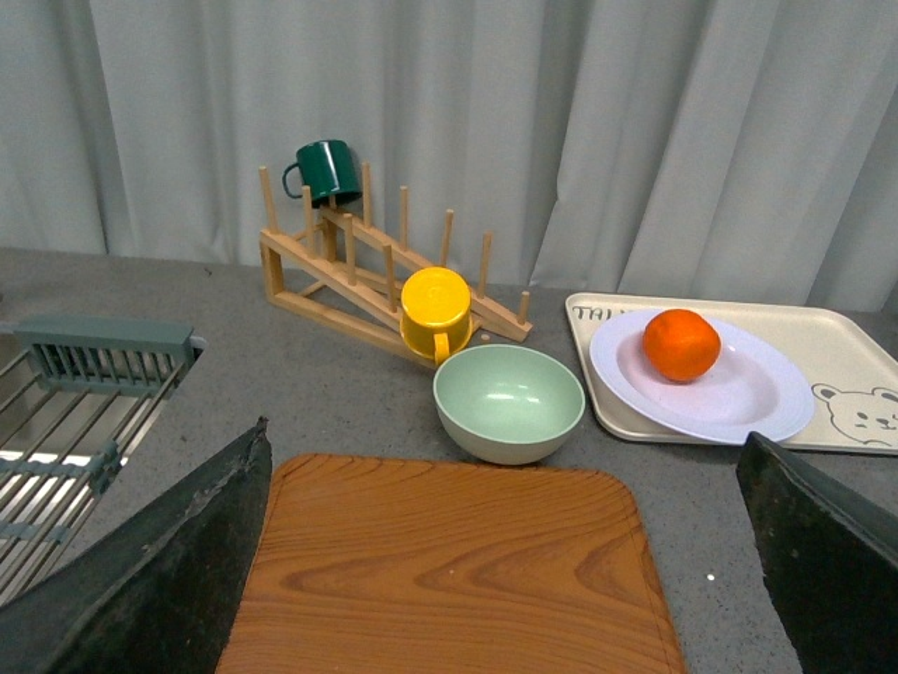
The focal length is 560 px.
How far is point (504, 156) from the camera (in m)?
0.691
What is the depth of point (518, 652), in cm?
35.7
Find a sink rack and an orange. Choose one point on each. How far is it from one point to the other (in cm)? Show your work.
Sink rack: pixel (70, 407), depth ≈ 62.6 cm
Orange: pixel (682, 344), depth ≈ 57.9 cm
Gap across the image ≈ 67.2 cm
Depth gap = 62.6 − 57.9 = 4.7 cm
Straight-line distance = √(gap across the image² + depth gap²) = √(67.2² + 4.7²) = 67.4 cm
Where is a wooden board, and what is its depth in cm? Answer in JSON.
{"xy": [449, 576], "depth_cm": 39.9}
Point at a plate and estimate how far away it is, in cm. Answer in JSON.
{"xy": [744, 407], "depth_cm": 59.3}
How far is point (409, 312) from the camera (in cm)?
53.7
